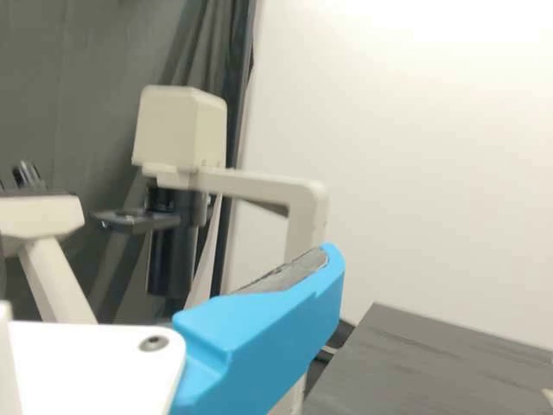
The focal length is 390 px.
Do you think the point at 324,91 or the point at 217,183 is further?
the point at 324,91

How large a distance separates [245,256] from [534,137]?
31.25 inches

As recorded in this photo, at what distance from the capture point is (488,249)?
2.822 feet

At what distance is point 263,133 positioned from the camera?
3.598 ft

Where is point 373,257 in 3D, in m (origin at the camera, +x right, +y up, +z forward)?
(0.238, -0.123, 0.954)

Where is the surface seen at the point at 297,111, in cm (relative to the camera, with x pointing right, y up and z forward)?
(5.8, 25.9, 105.3)

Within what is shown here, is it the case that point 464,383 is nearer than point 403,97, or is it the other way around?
point 464,383

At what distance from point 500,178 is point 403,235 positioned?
242 millimetres

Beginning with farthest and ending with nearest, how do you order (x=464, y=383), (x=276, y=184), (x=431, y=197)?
(x=431, y=197) → (x=464, y=383) → (x=276, y=184)

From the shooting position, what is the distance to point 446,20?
90.2 centimetres

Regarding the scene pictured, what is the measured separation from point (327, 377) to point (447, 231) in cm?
54.9

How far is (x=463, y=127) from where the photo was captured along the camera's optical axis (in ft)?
2.937

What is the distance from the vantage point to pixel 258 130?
3.612ft

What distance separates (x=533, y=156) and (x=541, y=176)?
48 mm

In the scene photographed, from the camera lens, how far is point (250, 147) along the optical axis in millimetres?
1114

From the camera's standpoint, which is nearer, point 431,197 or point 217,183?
point 217,183

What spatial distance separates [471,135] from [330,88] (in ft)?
1.173

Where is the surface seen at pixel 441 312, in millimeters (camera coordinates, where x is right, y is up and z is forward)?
(370, -237, 879)

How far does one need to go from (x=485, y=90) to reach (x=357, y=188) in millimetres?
356

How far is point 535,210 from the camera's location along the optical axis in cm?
84.2

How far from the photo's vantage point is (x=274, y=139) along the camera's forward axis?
1.083m

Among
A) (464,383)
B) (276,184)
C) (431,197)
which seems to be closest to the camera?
(276,184)

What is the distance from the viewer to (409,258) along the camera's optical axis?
916 millimetres
